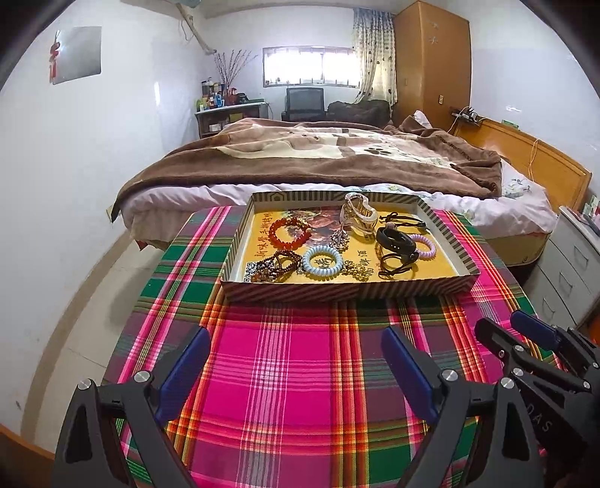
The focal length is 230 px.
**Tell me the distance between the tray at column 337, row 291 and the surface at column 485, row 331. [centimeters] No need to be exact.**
Roughly 15 centimeters

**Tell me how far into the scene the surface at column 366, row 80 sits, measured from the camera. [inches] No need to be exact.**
Roughly 76 inches

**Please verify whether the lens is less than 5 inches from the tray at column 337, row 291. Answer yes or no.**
No

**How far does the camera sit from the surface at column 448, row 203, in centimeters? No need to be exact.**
Roughly 59 centimeters

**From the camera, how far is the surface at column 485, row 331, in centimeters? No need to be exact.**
Roughly 12 centimeters

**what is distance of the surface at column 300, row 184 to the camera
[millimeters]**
Roughly 633 millimeters

